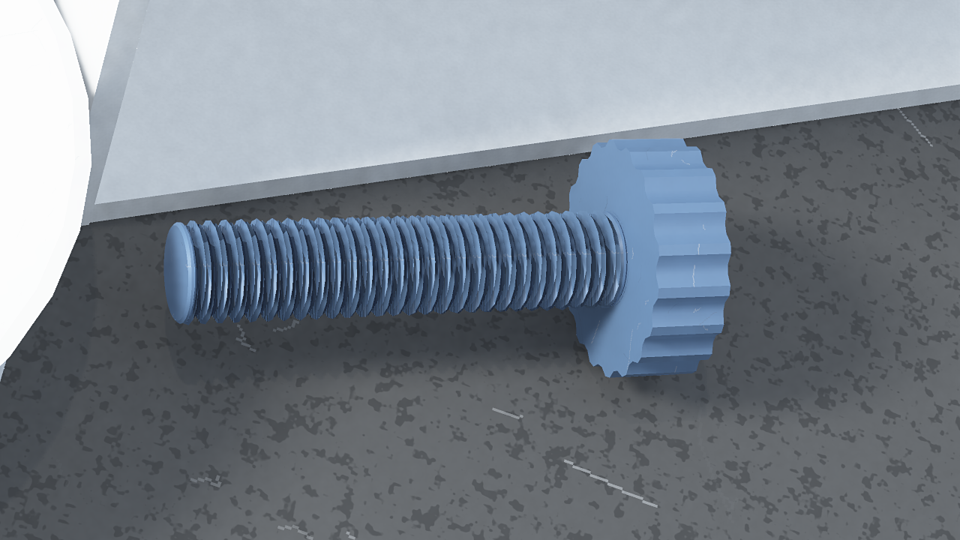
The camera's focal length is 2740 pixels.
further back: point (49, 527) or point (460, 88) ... point (460, 88)
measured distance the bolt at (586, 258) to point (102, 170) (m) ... 0.097
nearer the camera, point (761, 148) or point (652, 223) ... point (652, 223)
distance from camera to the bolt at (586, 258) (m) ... 0.540
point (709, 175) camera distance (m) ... 0.539
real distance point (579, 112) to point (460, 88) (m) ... 0.027
